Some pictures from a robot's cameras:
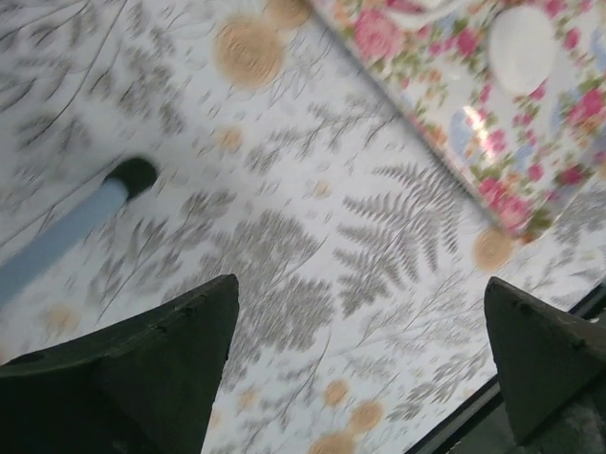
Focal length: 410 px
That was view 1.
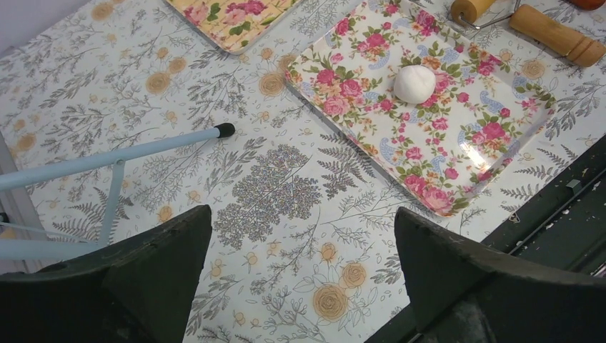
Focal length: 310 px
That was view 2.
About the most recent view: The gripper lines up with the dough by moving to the right.
